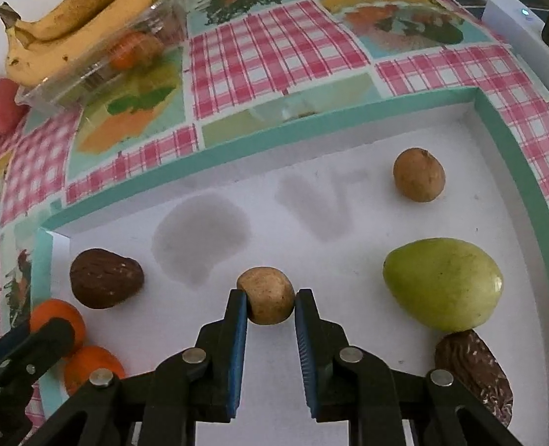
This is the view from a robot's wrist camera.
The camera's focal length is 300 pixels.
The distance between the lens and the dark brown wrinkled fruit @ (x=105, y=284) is 13.9 centimeters.
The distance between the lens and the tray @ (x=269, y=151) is 15.2 centimeters.
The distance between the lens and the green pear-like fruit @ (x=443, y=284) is 9.7 centimeters.
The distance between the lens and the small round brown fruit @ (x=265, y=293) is 11.2 centimeters.
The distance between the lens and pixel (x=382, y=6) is 19.7 centimeters.
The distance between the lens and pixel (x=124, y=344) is 14.9 centimeters.
